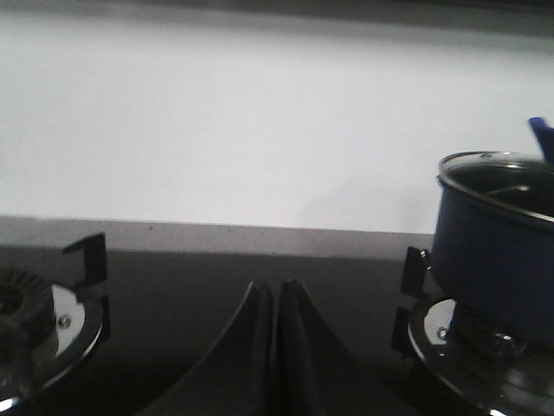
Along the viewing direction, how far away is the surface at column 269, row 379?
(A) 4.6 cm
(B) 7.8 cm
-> (B)
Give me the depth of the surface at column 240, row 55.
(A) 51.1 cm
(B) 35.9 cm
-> (A)
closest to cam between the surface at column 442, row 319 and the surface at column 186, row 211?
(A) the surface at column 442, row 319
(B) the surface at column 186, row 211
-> (A)
